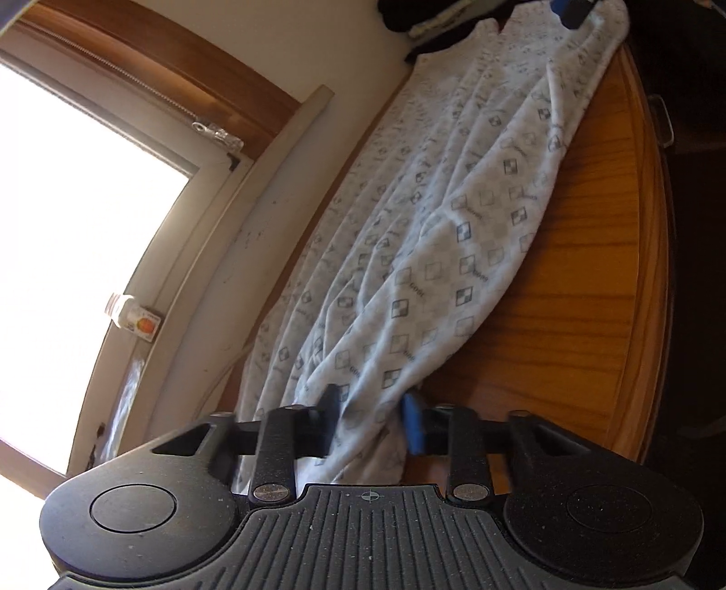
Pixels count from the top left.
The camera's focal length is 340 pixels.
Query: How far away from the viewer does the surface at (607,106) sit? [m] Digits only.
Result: 0.145
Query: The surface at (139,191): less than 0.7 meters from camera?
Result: Yes.
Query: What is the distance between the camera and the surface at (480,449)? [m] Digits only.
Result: 0.076
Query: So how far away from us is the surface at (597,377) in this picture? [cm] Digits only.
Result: 10.3
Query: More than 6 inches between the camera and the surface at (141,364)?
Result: Yes.
